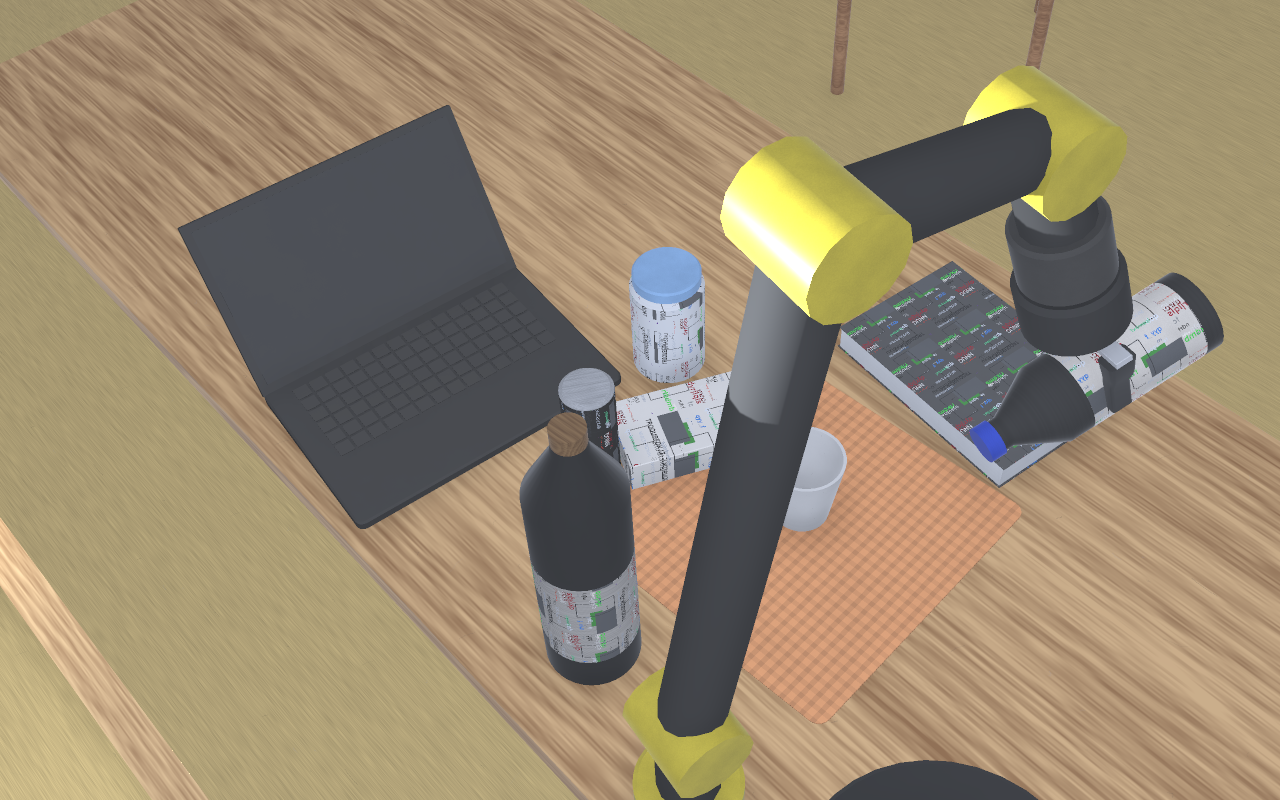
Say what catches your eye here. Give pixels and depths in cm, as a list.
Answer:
- book [948, 360]: 144.2 cm
- laptop [388, 316]: 152.1 cm

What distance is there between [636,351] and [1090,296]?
1.947ft

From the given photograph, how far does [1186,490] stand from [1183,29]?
1967mm

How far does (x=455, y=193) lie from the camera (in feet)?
5.03

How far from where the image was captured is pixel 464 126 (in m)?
1.77

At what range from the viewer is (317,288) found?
1.48 metres

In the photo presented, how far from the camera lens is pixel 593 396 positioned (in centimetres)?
129.0

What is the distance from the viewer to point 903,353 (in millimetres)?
1450

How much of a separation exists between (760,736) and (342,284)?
2.158 ft

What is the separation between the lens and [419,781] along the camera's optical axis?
193.6 centimetres

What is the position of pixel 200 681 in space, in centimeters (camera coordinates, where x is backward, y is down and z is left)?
(-205.2, 41.6, 64.9)

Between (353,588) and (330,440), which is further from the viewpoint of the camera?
(353,588)

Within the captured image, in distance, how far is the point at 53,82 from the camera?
1.87m

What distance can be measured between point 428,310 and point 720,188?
390 mm

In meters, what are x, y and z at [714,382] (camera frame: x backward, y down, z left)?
(-1.425, -0.018, -0.076)

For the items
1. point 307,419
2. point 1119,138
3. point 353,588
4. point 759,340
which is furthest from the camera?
point 353,588

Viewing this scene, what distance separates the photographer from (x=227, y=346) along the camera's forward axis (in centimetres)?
153.6

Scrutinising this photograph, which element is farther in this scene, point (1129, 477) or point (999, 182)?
point (1129, 477)
